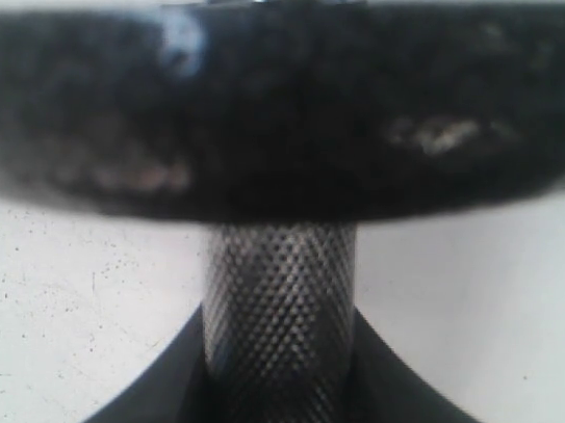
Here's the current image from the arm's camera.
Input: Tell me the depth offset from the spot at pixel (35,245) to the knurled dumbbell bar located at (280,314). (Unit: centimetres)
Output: approximately -6.9 cm
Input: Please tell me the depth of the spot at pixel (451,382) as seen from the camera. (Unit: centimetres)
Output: approximately 15.5 cm
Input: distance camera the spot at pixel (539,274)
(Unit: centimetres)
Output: approximately 15.1 cm
